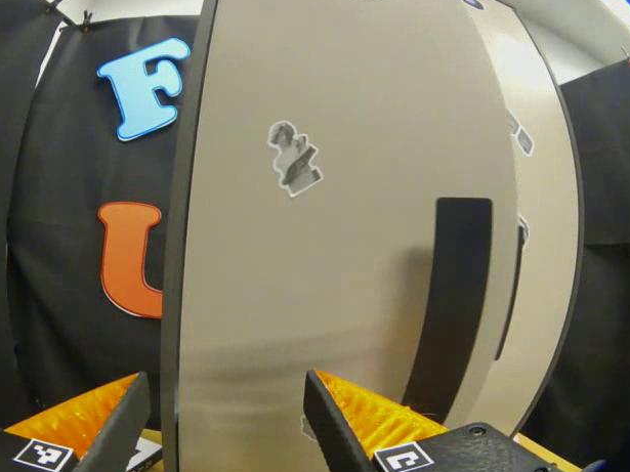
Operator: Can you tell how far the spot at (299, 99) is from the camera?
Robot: Approx. 25.9 cm.
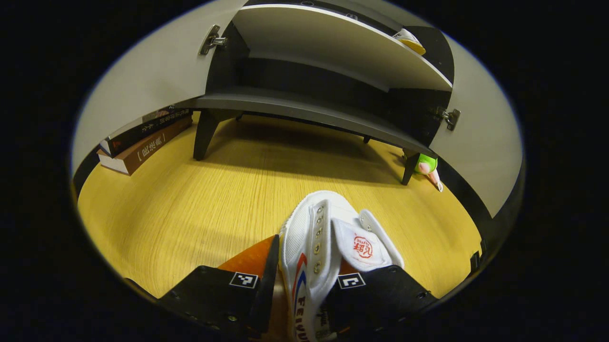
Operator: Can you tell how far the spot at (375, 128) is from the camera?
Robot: Approx. 20.3 cm.
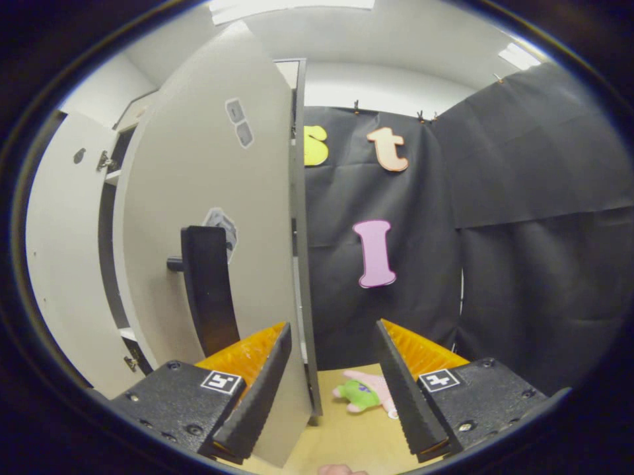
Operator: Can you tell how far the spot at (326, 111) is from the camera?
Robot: Approx. 93.2 cm.
